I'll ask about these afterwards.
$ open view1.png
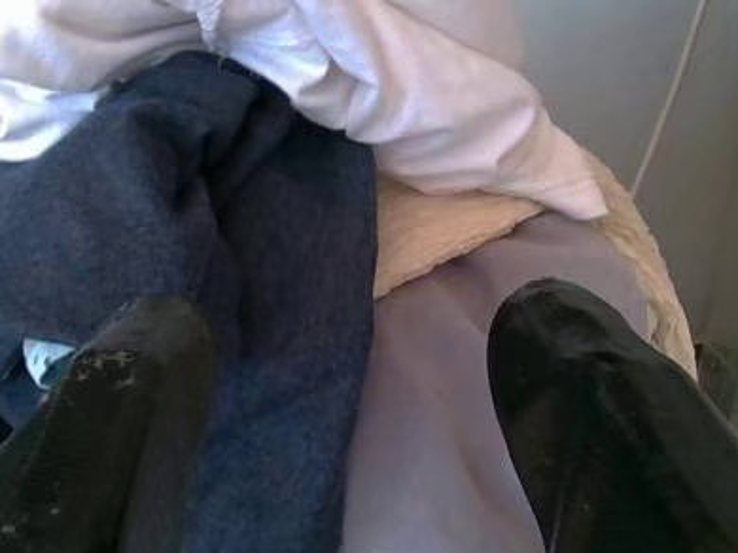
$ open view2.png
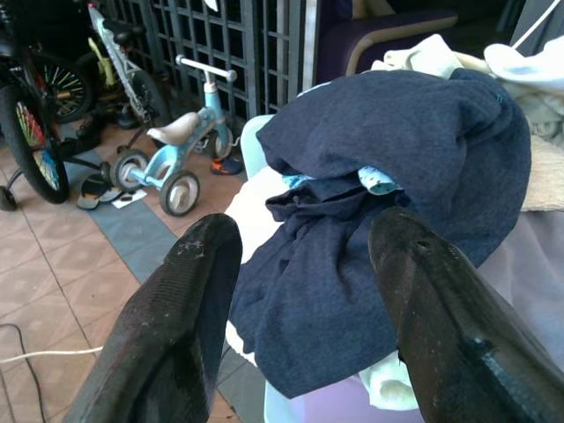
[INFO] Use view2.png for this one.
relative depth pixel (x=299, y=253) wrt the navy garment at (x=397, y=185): 2.4 inches
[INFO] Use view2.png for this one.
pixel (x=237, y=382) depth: 34.6 inches
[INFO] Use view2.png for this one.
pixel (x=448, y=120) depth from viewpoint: 7.6 inches
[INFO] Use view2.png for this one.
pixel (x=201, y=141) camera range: 59.0 inches
